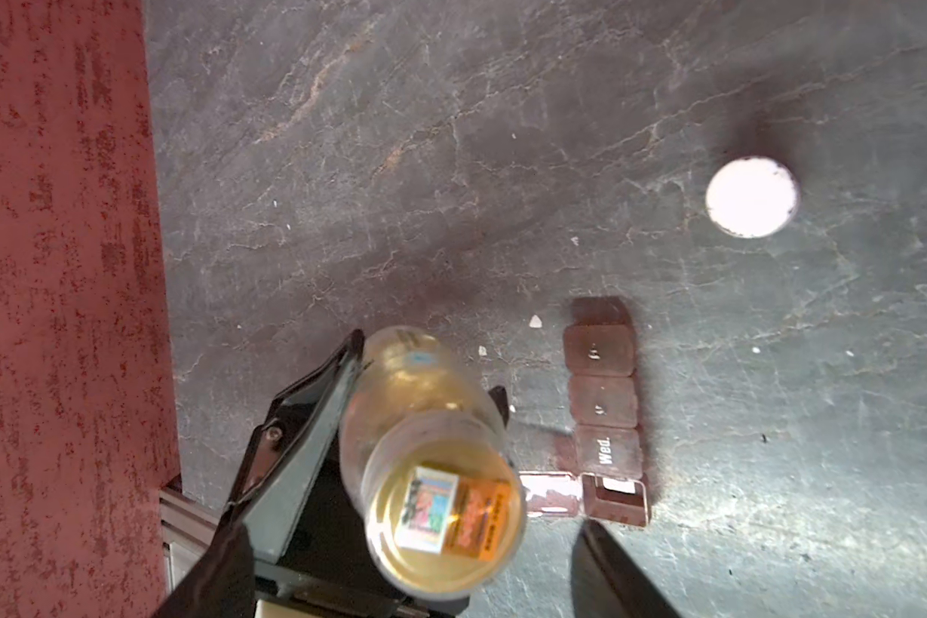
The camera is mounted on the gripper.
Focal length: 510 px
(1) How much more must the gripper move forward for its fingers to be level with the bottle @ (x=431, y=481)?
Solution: Around 2.3 cm to go.
